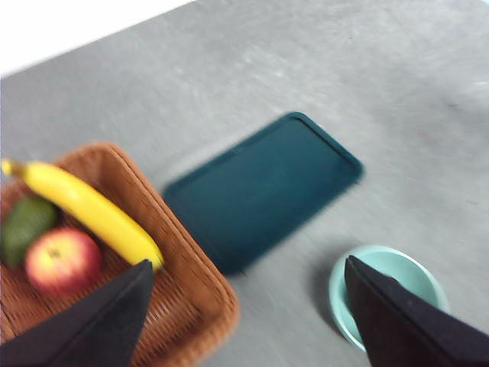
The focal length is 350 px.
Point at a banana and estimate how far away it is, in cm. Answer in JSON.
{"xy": [92, 210], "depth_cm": 39.8}
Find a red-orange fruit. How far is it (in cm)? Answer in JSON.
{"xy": [63, 259], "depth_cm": 34.7}
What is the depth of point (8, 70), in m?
0.586
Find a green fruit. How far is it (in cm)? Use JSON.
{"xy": [25, 226], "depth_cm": 37.8}
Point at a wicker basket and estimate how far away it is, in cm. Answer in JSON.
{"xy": [191, 306], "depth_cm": 39.5}
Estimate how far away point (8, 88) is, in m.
0.572
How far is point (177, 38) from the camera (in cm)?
66.7
